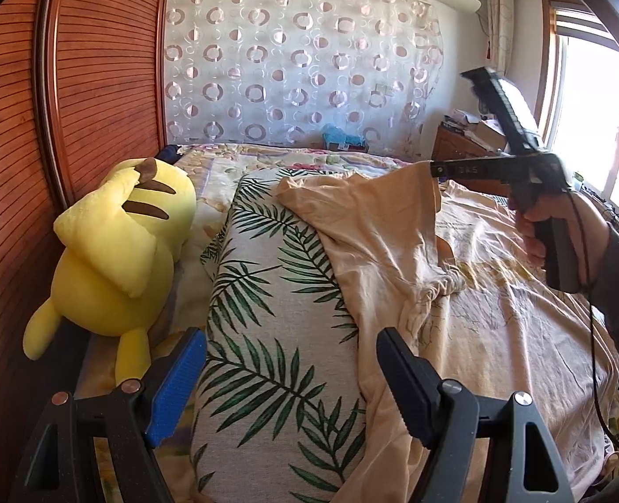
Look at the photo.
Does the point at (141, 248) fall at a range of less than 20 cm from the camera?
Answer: No.
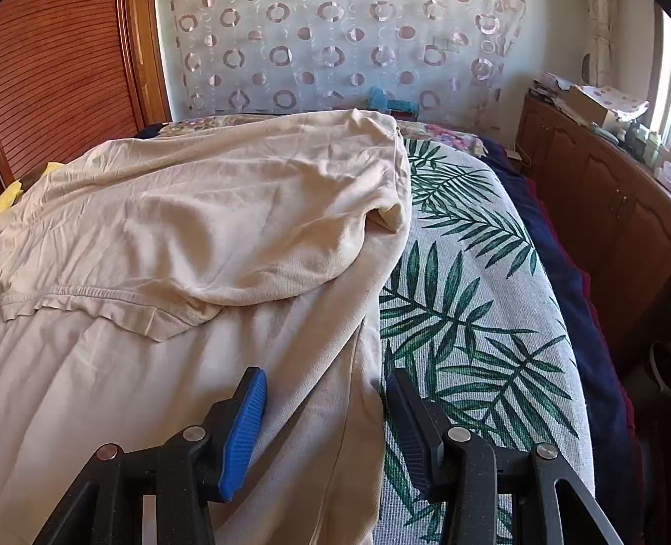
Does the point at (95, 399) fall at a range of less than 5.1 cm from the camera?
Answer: No.
